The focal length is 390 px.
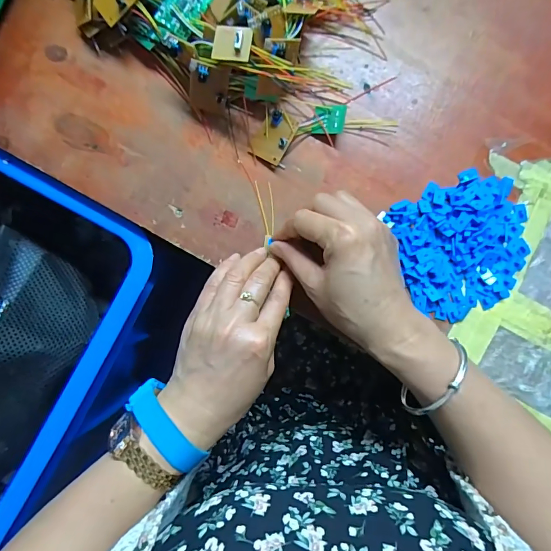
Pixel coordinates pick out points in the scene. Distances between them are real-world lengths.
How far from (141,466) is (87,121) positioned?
29.3cm

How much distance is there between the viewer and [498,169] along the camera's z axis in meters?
0.347

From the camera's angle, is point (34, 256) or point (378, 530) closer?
point (378, 530)

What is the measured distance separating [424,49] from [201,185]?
23.6 cm

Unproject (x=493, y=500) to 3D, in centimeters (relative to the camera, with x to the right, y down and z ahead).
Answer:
(14.9, 15.4, 26.8)

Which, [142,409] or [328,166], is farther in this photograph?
[328,166]

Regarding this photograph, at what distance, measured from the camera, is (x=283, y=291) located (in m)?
0.310

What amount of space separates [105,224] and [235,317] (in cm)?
16.8

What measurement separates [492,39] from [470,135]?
0.301 ft

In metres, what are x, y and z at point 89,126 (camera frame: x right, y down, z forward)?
(-0.167, -0.134, 0.351)

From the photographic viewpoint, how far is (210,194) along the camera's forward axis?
0.345 meters

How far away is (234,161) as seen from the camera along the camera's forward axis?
1.133 ft

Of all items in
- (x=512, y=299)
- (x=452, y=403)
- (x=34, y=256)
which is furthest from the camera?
(x=34, y=256)

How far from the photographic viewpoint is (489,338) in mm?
338

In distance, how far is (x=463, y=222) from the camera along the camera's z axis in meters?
0.331

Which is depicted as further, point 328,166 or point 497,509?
point 328,166

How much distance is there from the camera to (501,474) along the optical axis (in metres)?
0.265

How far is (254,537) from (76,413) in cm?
22.9

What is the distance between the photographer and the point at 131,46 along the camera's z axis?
34.7cm

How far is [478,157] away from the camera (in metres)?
0.348

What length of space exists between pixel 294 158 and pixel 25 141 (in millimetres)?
244

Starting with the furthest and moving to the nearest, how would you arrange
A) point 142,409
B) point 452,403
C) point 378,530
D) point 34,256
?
point 34,256 → point 142,409 → point 452,403 → point 378,530

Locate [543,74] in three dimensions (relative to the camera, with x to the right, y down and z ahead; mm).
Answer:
(240, -179, 349)
